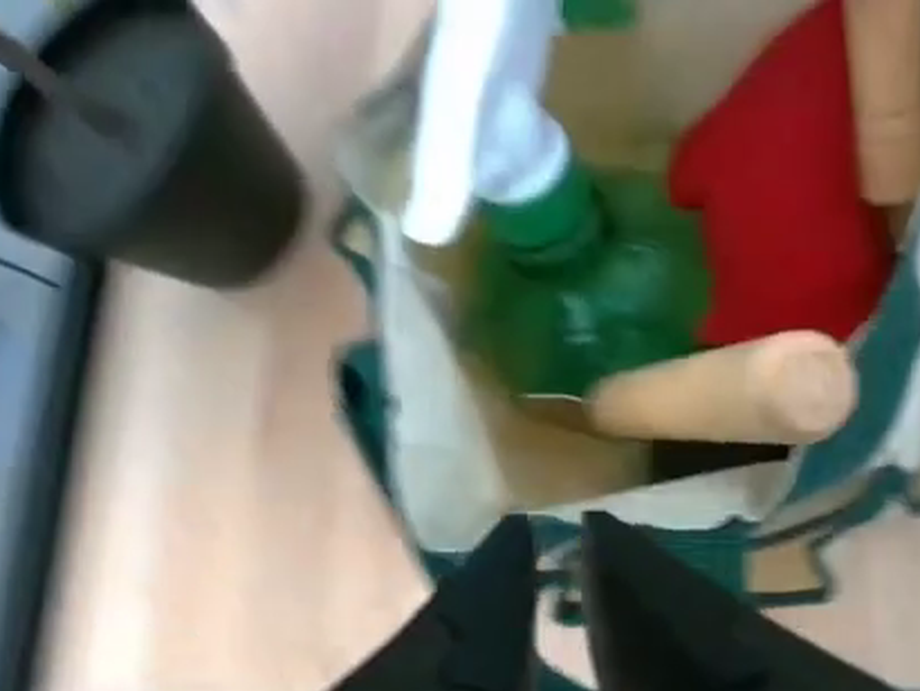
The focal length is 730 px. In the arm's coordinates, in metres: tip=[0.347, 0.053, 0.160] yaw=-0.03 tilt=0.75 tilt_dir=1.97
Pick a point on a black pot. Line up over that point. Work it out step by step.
Black pot: pixel (171, 198)
Where the gripper would land: (676, 603)
Gap right in the picture ≈ -0.172 m
Gap up in the picture ≈ 0.154 m
Picture right, in the arm's axes = (cos(yaw), sin(yaw)) = (cos(-0.03), sin(-0.03)) = (1.000, -0.030)
Picture up, in the arm's axes = (-sin(yaw), cos(yaw)) = (0.030, 1.000)
Move = gap right × picture right + gap up × picture up = -0.172 × (1.000, -0.030) + 0.154 × (0.030, 1.000) = (-0.167, 0.159) m
Goal = tip + move = (0.347, 0.053) + (-0.167, 0.159) = (0.180, 0.212) m
Distance to move = √((-0.167)² + 0.159²) = 0.231 m
Lined up before the move (within 0.02 m)? 0.231 ≥ 0.02, so no
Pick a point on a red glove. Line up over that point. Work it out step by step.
Red glove: pixel (766, 160)
Where the gripper would land: (676, 603)
Gap right in the picture ≈ 0.042 m
Gap up in the picture ≈ 0.105 m
Picture right, in the arm's axes = (cos(yaw), sin(yaw)) = (cos(-0.03), sin(-0.03)) = (1.000, -0.030)
Picture up, in the arm's axes = (-sin(yaw), cos(yaw)) = (0.030, 1.000)
Move = gap right × picture right + gap up × picture up = 0.042 × (1.000, -0.030) + 0.105 × (0.030, 1.000) = (0.045, 0.104) m
Goal = tip + move = (0.347, 0.053) + (0.045, 0.104) = (0.392, 0.157) m
Distance to move = √(0.045² + 0.104²) = 0.113 m
Lined up before the move (within 0.02 m)? 0.113 ≥ 0.02, so no
